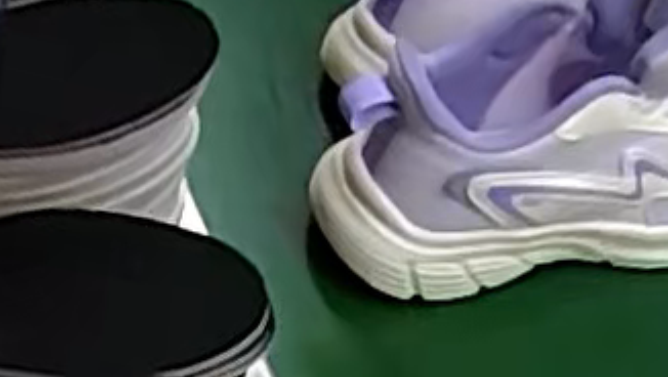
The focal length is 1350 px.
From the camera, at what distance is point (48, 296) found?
1.552 ft

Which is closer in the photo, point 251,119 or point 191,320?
point 191,320

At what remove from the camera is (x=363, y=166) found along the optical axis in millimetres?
563

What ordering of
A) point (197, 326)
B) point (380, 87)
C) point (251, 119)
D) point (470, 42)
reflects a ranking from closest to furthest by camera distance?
point (197, 326), point (380, 87), point (470, 42), point (251, 119)

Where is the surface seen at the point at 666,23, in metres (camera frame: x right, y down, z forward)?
(0.133, -0.066, 0.551)

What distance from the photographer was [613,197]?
58.5 centimetres

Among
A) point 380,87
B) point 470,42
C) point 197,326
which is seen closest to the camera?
point 197,326

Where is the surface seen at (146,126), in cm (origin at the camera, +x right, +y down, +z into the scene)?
(-6.9, -2.3, 49.5)

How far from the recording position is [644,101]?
57.1cm

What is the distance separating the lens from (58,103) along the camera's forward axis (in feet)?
1.574

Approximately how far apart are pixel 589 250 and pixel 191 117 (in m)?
0.192

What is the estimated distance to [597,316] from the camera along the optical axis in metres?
0.651

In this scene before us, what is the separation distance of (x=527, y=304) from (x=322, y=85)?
0.462ft

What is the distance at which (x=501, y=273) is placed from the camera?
1.957ft

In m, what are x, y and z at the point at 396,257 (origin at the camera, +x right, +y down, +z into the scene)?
(0.026, 0.028, 0.568)

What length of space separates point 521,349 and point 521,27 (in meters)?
0.147

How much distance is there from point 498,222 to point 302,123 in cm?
12.1

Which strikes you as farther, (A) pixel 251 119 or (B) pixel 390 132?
(A) pixel 251 119

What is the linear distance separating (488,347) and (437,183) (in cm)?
10.2

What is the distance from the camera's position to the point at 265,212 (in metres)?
0.621

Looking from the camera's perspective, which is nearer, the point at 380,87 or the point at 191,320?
the point at 191,320

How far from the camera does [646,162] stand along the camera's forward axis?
1.916ft

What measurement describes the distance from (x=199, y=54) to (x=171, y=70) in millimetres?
14
